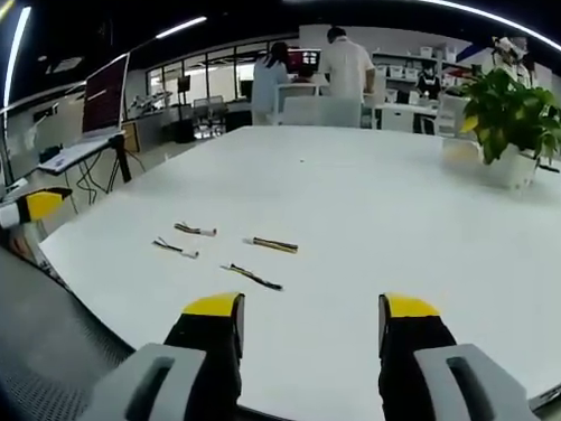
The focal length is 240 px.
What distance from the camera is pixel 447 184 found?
47.3cm

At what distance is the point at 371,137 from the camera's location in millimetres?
917

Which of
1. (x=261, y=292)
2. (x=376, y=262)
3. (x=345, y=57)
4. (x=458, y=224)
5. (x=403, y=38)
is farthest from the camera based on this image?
(x=403, y=38)

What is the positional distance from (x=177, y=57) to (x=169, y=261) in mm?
7028

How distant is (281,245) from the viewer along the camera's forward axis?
33.5 centimetres

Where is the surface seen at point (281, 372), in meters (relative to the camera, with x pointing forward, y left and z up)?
(0.175, 0.003, -0.144)

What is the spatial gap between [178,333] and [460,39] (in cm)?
692.2

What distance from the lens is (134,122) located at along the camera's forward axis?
402.9cm

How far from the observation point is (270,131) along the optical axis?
1095mm

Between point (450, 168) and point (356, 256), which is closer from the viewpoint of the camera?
point (356, 256)

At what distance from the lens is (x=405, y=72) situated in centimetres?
410.6

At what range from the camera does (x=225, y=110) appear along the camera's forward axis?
5.233 m

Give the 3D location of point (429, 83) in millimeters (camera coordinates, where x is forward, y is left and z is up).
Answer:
(3230, -2680, 2313)

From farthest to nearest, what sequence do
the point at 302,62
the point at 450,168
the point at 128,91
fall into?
1. the point at 128,91
2. the point at 302,62
3. the point at 450,168

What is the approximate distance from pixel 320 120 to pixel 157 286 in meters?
1.179

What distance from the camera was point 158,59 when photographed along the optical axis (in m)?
5.105

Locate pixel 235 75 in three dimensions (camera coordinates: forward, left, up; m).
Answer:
(5.330, 1.243, 3.439)

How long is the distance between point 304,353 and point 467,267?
243 millimetres

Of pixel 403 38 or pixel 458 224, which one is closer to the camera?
pixel 458 224

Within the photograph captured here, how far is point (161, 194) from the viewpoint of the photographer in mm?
528

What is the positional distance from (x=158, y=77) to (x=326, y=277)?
7288 mm

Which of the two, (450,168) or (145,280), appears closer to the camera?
(145,280)

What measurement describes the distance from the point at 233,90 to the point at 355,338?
6.376 meters
